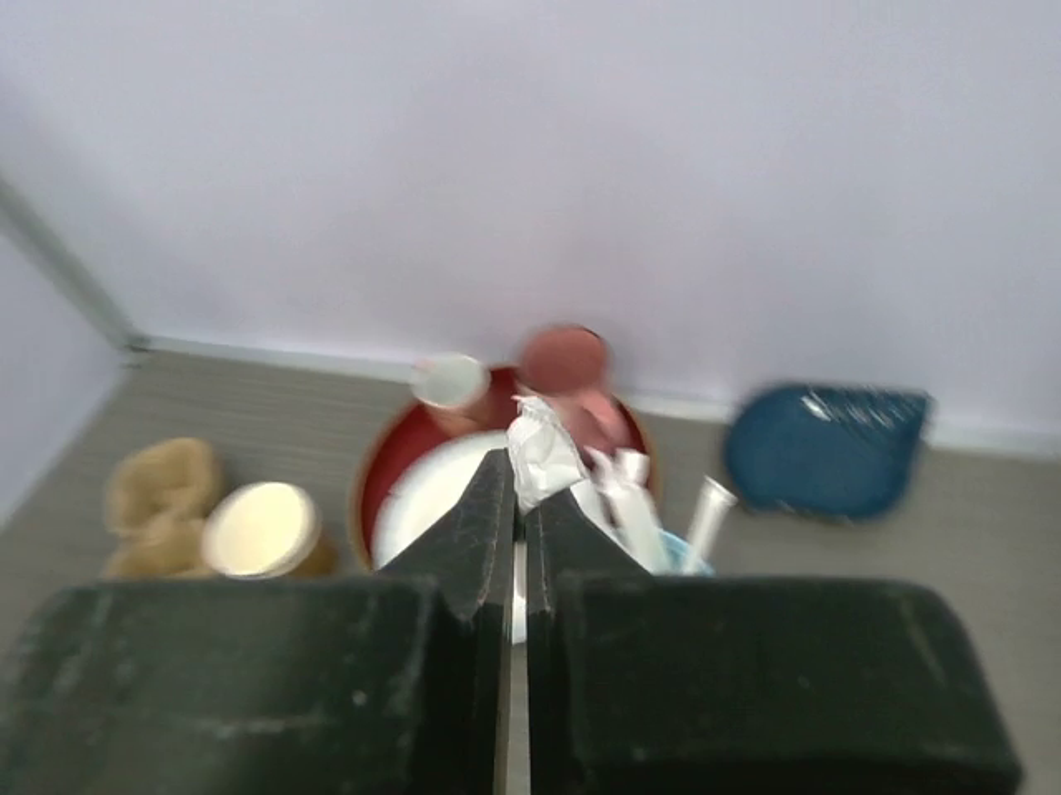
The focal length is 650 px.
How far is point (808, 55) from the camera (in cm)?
41.7
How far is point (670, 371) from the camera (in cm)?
69.2
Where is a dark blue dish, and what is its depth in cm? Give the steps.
Location: (826, 451)
Edges: (727, 440), (913, 458)
Size in pixels = sqrt((913 - 727)^2 + (458 - 440)^2) = 187 px
Actual size: about 16.3 cm
Depth = focal length * actual size / size in pixels = 650 * 16.3 / 187 = 56.7 cm
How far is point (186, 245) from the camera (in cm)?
74.7
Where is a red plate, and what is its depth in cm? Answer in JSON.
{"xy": [410, 438], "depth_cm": 71.5}
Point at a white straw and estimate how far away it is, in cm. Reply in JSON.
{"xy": [717, 501], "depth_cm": 38.7}
